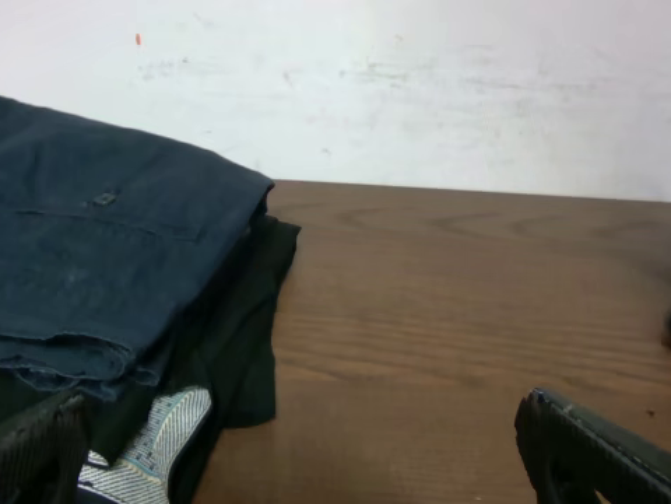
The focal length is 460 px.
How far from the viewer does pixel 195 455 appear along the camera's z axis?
24.4 centimetres

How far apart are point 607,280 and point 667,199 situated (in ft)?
0.854

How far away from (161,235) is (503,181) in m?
0.479

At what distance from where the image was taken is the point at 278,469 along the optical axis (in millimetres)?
257

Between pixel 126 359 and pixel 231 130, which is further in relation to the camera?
pixel 231 130

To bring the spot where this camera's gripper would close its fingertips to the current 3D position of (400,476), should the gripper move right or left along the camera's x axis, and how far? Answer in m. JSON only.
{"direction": "right", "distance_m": 0.044}

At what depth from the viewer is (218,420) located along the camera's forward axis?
262 millimetres

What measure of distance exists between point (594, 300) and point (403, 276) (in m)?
0.175

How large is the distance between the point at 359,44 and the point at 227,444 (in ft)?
1.441

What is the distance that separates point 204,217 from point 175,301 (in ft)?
0.221

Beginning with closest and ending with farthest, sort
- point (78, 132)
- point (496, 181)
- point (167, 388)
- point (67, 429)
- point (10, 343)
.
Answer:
point (67, 429) → point (10, 343) → point (167, 388) → point (78, 132) → point (496, 181)

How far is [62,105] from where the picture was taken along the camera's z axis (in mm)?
542

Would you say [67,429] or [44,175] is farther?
[44,175]

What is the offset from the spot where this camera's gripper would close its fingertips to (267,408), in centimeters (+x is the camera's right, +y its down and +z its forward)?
(-3.6, 6.6, 19.2)

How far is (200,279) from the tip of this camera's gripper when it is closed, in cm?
17.4

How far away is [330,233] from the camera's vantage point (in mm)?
493

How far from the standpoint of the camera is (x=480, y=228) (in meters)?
0.528

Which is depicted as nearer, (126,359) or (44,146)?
(126,359)

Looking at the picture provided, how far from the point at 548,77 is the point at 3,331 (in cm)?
58.1

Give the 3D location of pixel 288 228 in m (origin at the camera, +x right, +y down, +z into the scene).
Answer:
(-0.043, -0.021, 0.410)

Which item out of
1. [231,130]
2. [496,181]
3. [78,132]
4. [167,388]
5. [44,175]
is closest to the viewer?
[167,388]

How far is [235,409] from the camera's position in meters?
0.276

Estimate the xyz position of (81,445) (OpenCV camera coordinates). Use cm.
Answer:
(-5.2, 3.9, 8.8)

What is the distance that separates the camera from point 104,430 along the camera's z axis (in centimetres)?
21.3

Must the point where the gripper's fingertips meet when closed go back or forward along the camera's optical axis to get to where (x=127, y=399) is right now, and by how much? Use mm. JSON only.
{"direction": "forward", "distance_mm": 130}

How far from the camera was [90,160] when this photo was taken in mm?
308

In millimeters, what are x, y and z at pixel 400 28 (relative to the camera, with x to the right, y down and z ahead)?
(72, -248, 509)
